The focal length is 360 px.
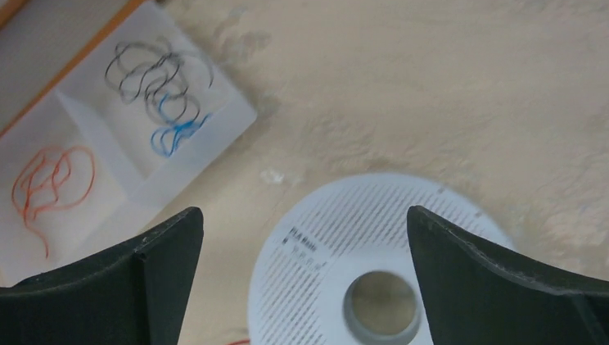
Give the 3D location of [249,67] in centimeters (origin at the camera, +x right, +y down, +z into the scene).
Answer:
(-6.2, -11.8, 40.3)

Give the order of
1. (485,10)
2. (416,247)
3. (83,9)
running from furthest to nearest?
(83,9)
(485,10)
(416,247)

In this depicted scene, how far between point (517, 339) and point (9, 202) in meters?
0.525

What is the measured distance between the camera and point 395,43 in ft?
1.206

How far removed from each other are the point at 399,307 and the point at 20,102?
52.9 centimetres

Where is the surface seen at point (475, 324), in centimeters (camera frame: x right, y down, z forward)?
(4.4, 3.9, 9.0)

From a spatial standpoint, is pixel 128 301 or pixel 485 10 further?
pixel 485 10

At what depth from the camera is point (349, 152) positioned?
35.0 centimetres

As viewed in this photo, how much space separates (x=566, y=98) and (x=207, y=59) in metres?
0.365

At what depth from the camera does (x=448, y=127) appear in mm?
334

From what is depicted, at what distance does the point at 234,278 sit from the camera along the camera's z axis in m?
0.346

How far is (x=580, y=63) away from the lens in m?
0.320

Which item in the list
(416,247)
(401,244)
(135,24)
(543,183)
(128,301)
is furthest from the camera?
(135,24)

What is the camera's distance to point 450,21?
36.0 centimetres

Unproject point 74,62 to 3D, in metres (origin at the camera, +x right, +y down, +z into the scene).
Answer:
(-0.282, -0.134, 0.435)

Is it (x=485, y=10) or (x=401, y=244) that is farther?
(x=485, y=10)

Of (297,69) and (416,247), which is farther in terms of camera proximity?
(297,69)

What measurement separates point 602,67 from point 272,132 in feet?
1.023

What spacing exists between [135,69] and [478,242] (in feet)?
1.398

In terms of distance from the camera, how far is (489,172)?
0.315 m

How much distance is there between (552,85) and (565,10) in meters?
0.080

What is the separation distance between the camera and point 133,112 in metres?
0.416

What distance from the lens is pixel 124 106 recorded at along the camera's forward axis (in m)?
0.421
